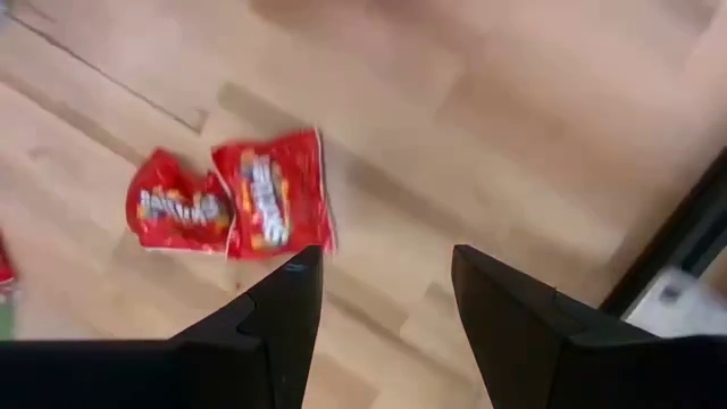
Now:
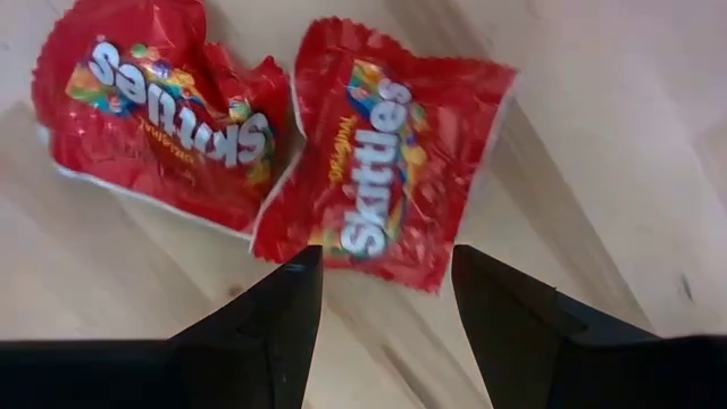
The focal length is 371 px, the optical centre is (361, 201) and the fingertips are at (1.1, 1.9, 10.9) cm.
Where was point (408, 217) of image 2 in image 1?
[292, 214]
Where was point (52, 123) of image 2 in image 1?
[137, 230]
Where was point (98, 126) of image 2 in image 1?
[153, 225]
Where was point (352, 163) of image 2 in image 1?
[255, 200]
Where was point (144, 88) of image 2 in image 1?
[161, 202]
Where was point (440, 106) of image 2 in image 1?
[281, 155]
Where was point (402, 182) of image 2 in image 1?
[281, 199]
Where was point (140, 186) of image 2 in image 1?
[179, 245]
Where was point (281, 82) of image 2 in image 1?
[214, 178]
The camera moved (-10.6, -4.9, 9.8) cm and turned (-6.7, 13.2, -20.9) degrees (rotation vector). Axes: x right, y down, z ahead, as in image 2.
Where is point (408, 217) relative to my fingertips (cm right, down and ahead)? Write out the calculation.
Match in image 1: (292, 214)
Lens distortion: small
With the camera's turn undone = (292, 214) rotated by (6.7, -13.2, 20.9) degrees = (207, 127)
Parallax in x = 207 − 408 = -201 px
Pixels from centre = 207 − 361 = -154 px
Depth = (focal length × move right − pixels from centre × move ahead) / parallax = (371 × (-10.6) − (-154) × 9.8) / (-201) = (-3932.6 − (-1509.2)) / (-201) = -2423.4 / (-201) = 12.1 cm
Right of the camera = (x − centre x) × depth / focal length = (408 − 361) × 12.1 / 371 = 1.5 cm
Down from the camera = (y − centre y) × depth / focal length = (217 − 201) × 12.1 / 371 = 0.5 cm
Offset = (right, down, depth) − fingertips = (1.5, 0.5, 12.1) − (1.1, 1.9, 10.9) = (0.4, -1.4, 1.2) cm
Between the fingers? maybe
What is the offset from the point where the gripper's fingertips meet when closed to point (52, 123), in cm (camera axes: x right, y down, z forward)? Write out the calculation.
Match in image 1: (137, 230)
Lens distortion: small
With the camera's turn undone = (137, 230) rotated by (6.7, -13.2, 20.9) degrees = (11, 72)
Parallax in y = 72 − 123 = -51 px
Pixels from centre = 72 − 201 = -129 px
Depth = (focal length × move down − pixels from centre × move ahead) / parallax = (371 × (-4.9) − (-129) × 9.8) / (-51) = (-1817.9 − (-1264.2)) / (-51) = -553.7 / (-51) = 10.9 cm
Right of the camera ≈ -9.2 cm
Down from the camera ≈ -2.4 cm
Offset = (right, down, depth) − fingertips = (-9.2, -2.4, 10.9) − (1.1, 1.9, 10.9) = (-10.3, -4.3, 0.0) cm
Between the fingers? no
